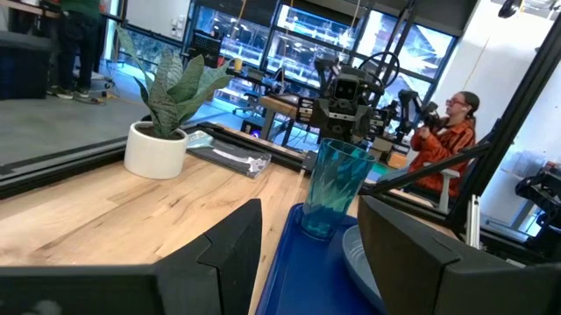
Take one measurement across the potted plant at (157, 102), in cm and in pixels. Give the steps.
Real span ≈ 21.9 cm
Endpoints: (134, 172), (173, 54)
Span in pixels = √((173 − 134)² + (172 − 54)²) = 124 px
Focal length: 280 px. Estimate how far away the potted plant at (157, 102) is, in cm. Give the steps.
Distance = focal length × real span / span in pixels = 280 × 21.9 / 124 = 49.5 cm
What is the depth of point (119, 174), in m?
0.470
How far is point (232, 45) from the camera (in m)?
4.514
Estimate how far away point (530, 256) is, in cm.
76.3
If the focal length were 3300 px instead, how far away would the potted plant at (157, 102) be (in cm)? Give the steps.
Distance = focal length × real span / span in pixels = 3300 × 21.9 / 124 = 582.8 cm
